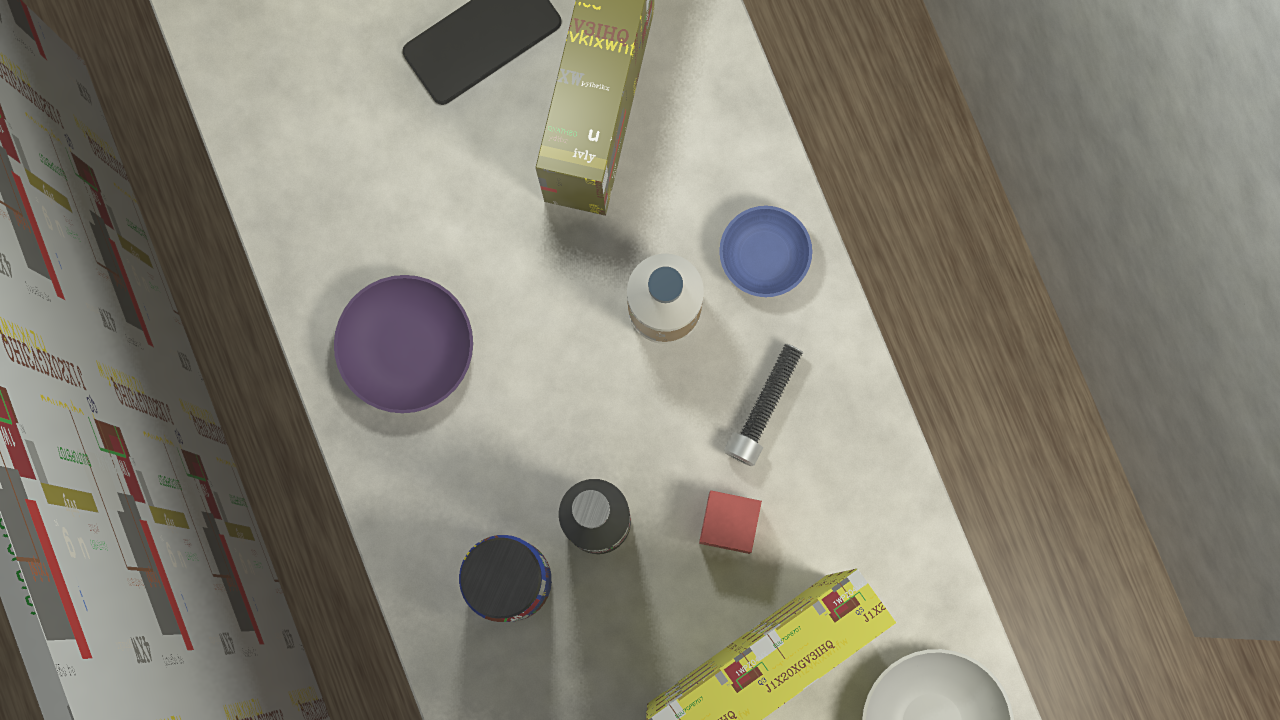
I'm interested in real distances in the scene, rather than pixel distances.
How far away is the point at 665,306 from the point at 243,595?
75.1 cm

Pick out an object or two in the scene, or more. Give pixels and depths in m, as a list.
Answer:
- jar (505,579): 1.759 m
- bottle (595,516): 1.667 m

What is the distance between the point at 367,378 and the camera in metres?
1.904

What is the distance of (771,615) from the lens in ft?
6.109

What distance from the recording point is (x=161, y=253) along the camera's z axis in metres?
2.616

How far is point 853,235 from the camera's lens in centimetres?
261.4

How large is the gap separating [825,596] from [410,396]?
48.6 cm

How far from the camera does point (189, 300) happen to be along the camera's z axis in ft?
8.559

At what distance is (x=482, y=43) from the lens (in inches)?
76.48

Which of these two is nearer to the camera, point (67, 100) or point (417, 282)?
point (417, 282)

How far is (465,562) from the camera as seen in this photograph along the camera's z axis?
1.761m

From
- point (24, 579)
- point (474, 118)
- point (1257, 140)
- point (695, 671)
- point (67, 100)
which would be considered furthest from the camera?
point (67, 100)

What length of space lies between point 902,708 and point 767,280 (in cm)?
40.7

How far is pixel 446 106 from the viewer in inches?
76.54

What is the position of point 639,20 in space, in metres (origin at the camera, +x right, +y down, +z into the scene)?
(0.000, -0.293, 1.798)

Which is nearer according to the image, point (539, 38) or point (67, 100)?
point (539, 38)

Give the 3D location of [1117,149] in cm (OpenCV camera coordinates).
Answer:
(48.1, -21.2, 209.6)

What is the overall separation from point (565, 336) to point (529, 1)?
317 millimetres
